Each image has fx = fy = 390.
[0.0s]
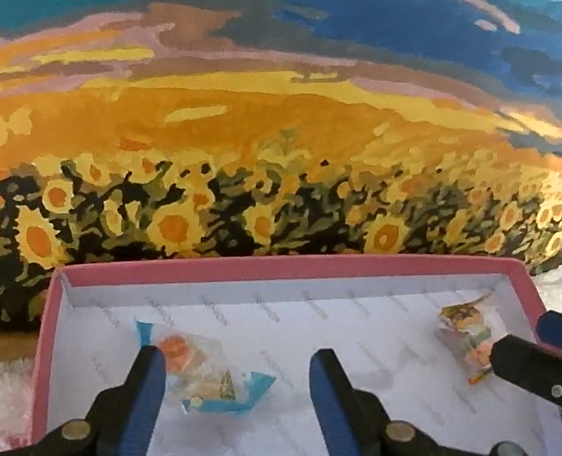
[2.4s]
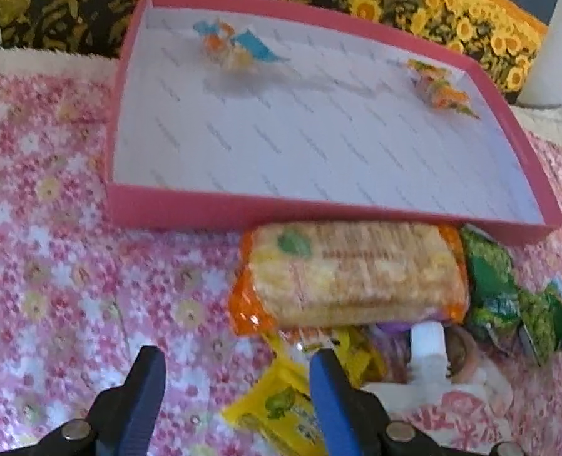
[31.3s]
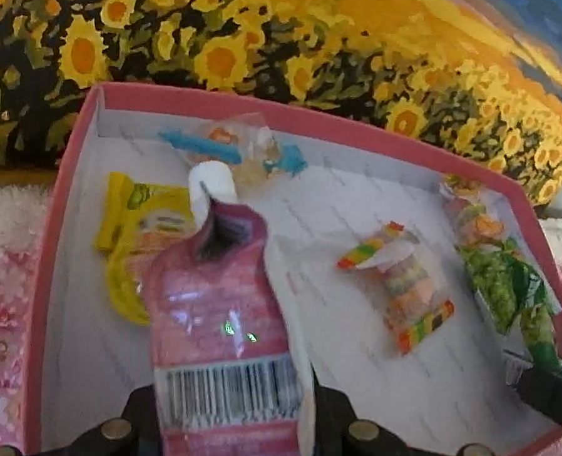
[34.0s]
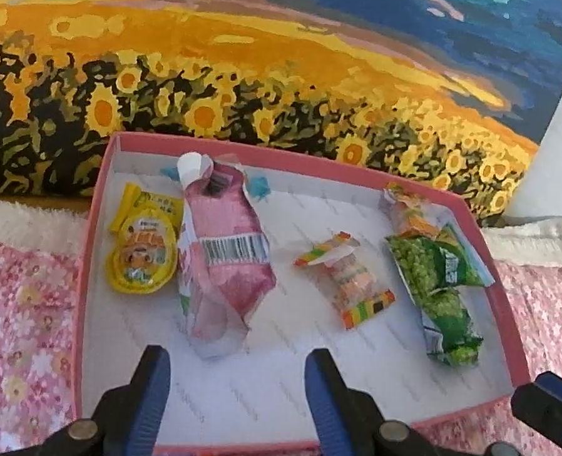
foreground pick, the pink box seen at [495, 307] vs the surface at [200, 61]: surface at [200, 61]
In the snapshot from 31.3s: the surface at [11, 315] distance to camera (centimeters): 10.9
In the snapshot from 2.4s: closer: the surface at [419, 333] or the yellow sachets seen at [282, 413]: yellow sachets seen at [282, 413]
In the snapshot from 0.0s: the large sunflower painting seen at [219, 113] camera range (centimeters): 13.9
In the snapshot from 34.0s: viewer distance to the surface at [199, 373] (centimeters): 17.2
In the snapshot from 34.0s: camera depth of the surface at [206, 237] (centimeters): 14.0
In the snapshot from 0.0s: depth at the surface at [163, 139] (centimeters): 13.8
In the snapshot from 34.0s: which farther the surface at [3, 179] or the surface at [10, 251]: surface at [3, 179]
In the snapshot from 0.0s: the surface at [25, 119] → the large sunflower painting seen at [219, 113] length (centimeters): 7.4
